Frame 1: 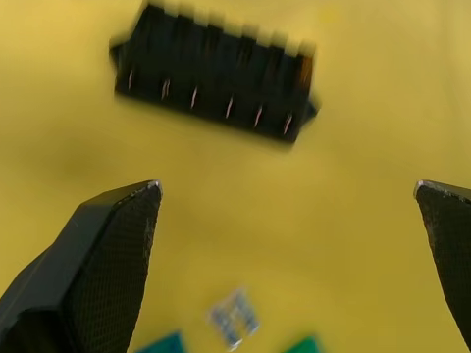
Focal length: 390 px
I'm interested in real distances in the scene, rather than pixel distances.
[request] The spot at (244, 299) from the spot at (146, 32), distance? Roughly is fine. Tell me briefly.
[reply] I'd say 13 centimetres.
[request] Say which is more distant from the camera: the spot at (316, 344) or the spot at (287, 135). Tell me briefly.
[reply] The spot at (287, 135) lies farther out.
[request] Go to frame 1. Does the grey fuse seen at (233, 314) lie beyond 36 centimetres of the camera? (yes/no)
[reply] no
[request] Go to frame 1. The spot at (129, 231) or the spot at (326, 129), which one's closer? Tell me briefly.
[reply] The nearer one is the spot at (129, 231).
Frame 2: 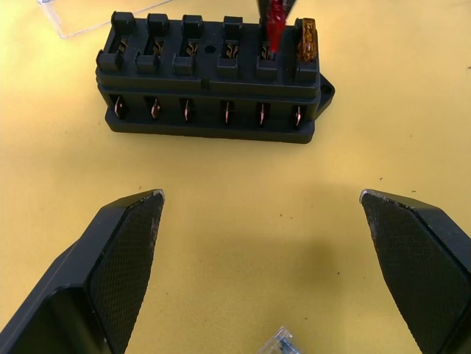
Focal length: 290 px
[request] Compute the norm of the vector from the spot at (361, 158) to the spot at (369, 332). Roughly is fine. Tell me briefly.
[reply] Just about 7 centimetres.
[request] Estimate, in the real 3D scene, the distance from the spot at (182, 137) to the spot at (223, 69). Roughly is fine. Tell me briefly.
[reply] My estimate is 4 centimetres.
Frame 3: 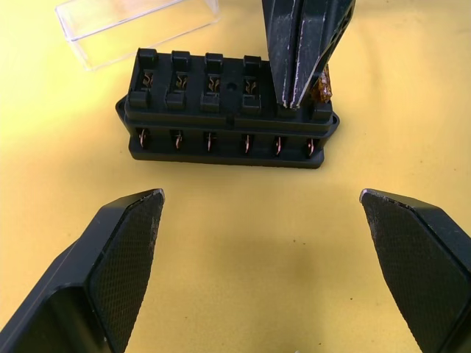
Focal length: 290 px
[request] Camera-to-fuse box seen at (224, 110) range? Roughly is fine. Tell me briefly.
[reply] Around 11 centimetres.
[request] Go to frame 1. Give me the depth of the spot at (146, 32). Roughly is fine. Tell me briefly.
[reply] Somewhere near 18 centimetres.
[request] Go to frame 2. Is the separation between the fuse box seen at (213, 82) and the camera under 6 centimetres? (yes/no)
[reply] no
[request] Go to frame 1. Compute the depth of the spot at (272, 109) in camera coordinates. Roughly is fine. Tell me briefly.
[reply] Depth: 19 centimetres.
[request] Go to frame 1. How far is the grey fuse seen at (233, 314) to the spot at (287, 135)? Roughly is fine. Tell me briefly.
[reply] roughly 9 centimetres
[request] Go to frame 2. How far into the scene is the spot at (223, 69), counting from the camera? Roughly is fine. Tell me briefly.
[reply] The spot at (223, 69) sits about 10 centimetres away.
